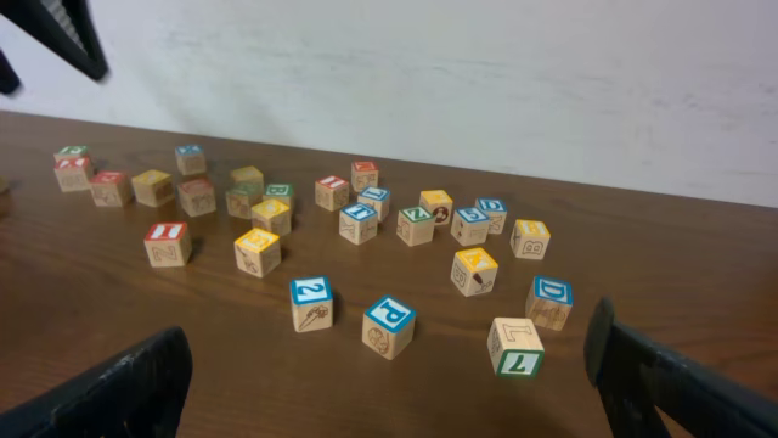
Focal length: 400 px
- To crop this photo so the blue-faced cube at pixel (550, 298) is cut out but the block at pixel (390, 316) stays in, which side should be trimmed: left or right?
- right
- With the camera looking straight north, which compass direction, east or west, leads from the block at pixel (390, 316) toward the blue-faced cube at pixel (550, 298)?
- east
